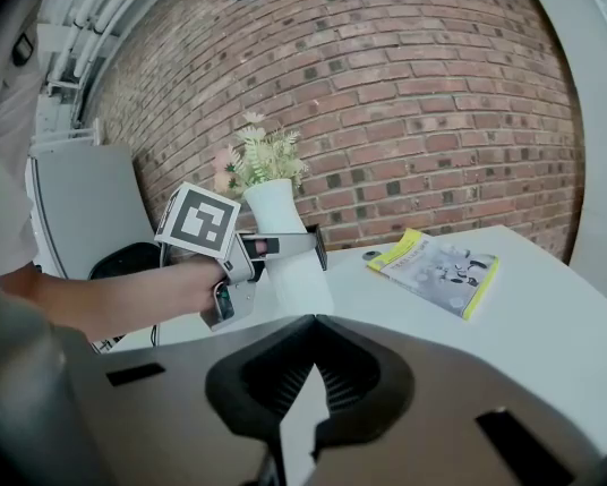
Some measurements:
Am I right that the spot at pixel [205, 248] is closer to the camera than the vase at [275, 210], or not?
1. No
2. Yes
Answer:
2. Yes
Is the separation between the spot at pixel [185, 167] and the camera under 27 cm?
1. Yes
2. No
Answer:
2. No
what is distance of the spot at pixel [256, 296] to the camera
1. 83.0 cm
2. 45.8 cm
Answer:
2. 45.8 cm
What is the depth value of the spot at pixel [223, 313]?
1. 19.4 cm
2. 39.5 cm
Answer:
1. 19.4 cm
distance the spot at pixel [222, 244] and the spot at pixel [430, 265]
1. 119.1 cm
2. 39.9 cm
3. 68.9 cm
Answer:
2. 39.9 cm
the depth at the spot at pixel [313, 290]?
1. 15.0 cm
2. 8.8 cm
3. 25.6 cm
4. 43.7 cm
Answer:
3. 25.6 cm
